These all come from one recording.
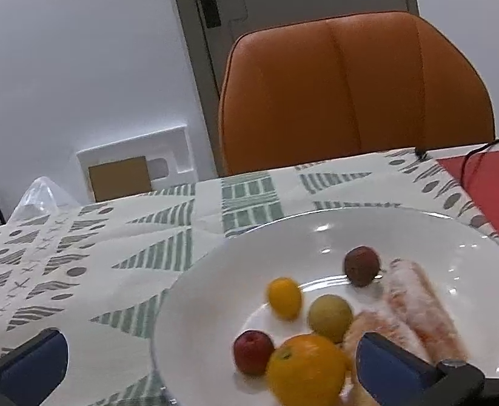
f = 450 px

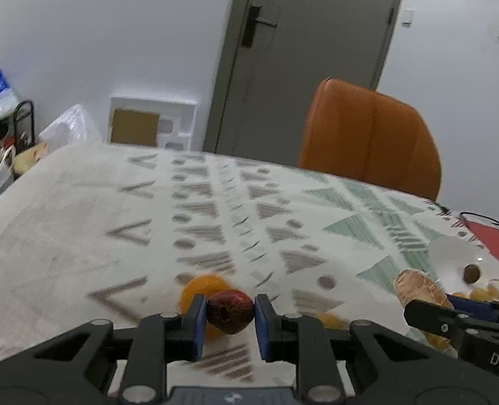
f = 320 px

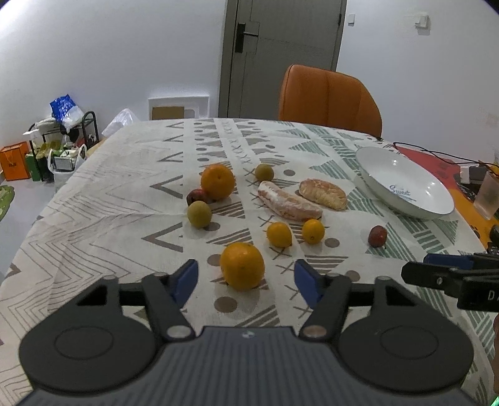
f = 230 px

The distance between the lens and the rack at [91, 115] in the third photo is 1404 millimetres.
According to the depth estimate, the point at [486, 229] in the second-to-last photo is 559 millimetres from the camera.
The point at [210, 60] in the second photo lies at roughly 1488 millimetres from the camera.
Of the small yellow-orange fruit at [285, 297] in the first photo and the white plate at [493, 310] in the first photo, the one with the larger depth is the small yellow-orange fruit.
